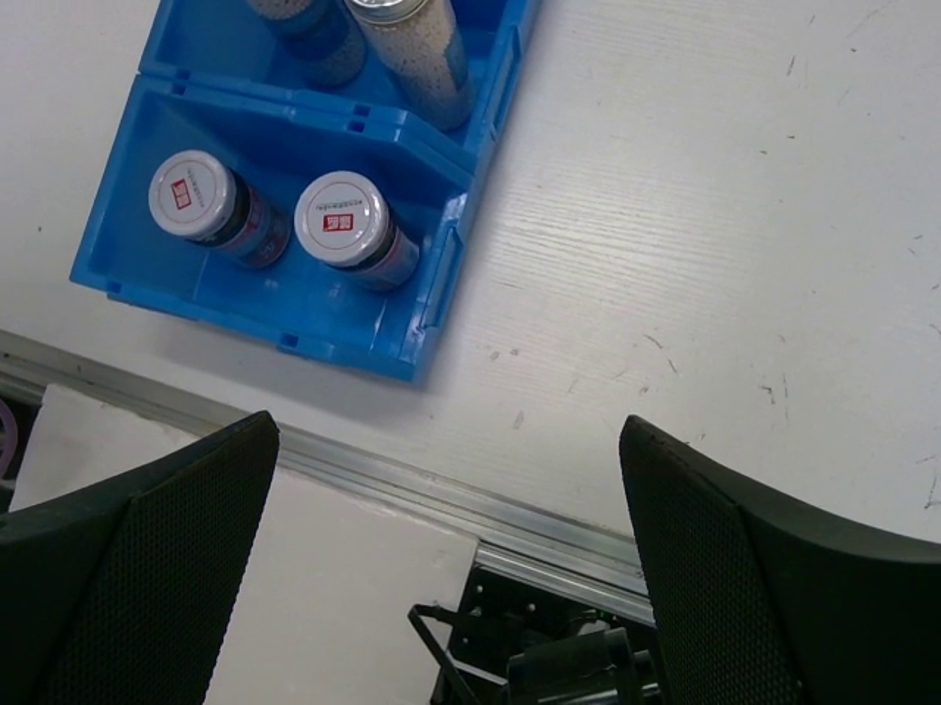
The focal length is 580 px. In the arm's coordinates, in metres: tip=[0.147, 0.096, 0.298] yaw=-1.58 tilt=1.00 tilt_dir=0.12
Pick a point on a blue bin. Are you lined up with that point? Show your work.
Blue bin: pixel (213, 96)
Going straight down, the gripper lands at: (537, 423)
Offset right in the picture ≈ -0.204 m
Offset up in the picture ≈ 0.213 m
Picture right, in the arm's axes = (cos(yaw), sin(yaw)) = (cos(-1.58), sin(-1.58)) = (-0.009, -1.000)
Picture up, in the arm's axes = (-sin(yaw), cos(yaw)) = (1.000, -0.009)
Move = offset right × picture right + offset up × picture up = -0.204 × (-0.009, -1.000) + 0.213 × (1.000, -0.009) = (0.215, 0.202) m
Target = tip + move = (0.147, 0.096) + (0.215, 0.202) = (0.362, 0.298) m
Length of the move = √(0.215² + 0.202²) = 0.295 m
Lined up (within 0.02 m)? 0.295 ≥ 0.02, so no
